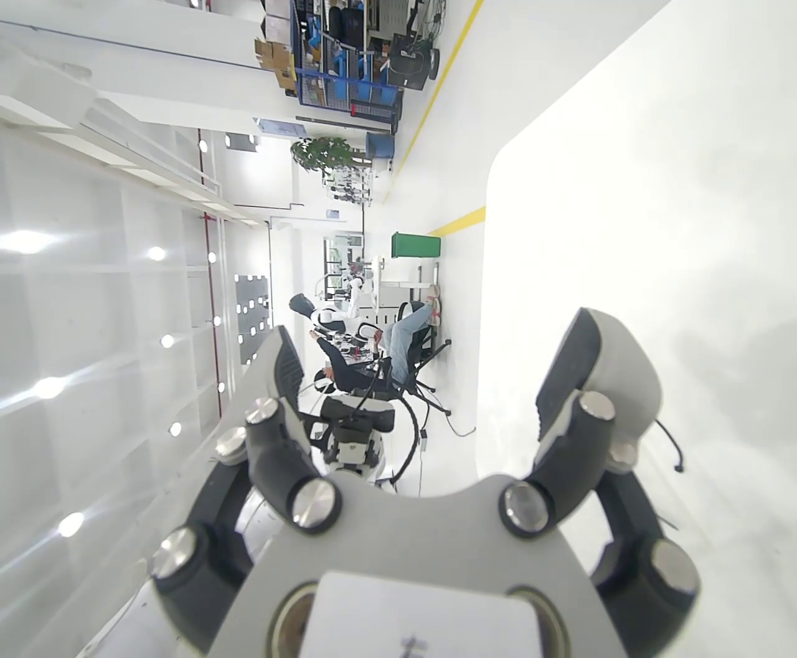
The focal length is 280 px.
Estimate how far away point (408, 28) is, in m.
3.039
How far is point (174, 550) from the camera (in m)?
0.057
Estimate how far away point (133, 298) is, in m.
4.223
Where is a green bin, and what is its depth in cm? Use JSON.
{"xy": [402, 245], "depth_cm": 262.3}
